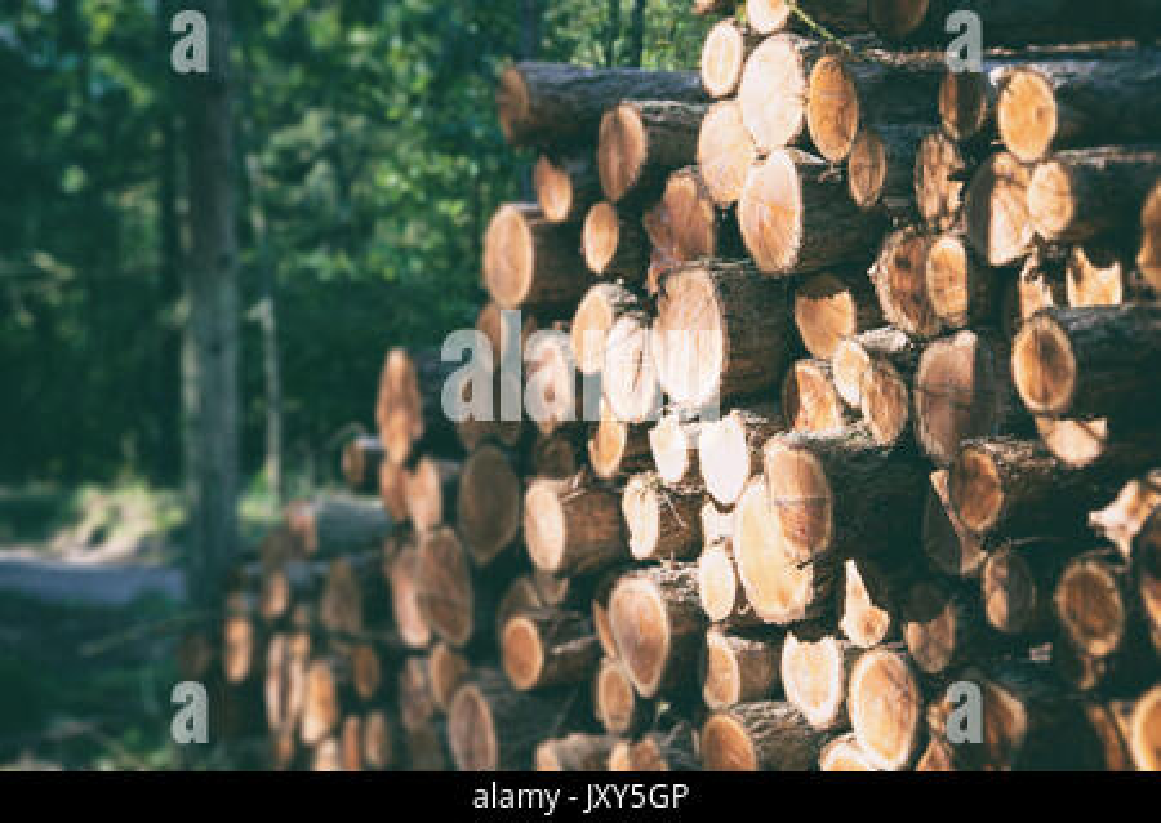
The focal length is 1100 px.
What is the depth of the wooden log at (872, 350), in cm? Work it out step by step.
Endpoints: (835, 389), (907, 335)
Real span ≈ 22.7 cm
Span in the image = √((907 - 835)² + (389 - 335)²) = 90 px
Depth = focal length · real span / span in the image = 1100 · 22.7 / 90 = 277.4 cm
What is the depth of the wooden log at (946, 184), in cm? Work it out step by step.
Endpoints: (950, 139), (926, 224)
Real span ≈ 21.4 cm
Span in the image = √((950 - 926)² + (224 - 139)²) = 88 px
Depth = focal length · real span / span in the image = 1100 · 21.4 / 88 = 267.5 cm
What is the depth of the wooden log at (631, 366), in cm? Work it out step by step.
Endpoints: (622, 314), (639, 422)
Real span ≈ 34.0 cm
Span in the image = √((639 - 622)² + (422 - 314)²) = 109 px
Depth = focal length · real span / span in the image = 1100 · 34.0 / 109 = 343.1 cm
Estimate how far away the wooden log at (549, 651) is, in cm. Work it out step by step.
Endpoints: (499, 651), (601, 651)
Real span ≈ 35.6 cm
Span in the image = 601 - 499 = 102 px
Depth = focal length · real span / span in the image = 1100 · 35.6 / 102 = 383.9 cm
